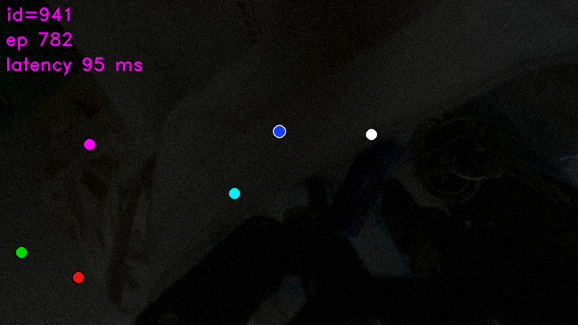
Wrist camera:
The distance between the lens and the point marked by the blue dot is 9.3 cm.
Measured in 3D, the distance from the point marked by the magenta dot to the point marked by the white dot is 33.8 cm.
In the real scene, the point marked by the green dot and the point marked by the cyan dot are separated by 38.5 cm, point to point.
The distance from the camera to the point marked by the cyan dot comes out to 9.2 cm.
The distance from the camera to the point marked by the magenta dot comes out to 33.1 cm.
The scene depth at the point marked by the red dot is 38.3 cm.
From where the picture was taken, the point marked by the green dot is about 35.2 cm away.
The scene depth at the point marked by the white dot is 7.5 cm.
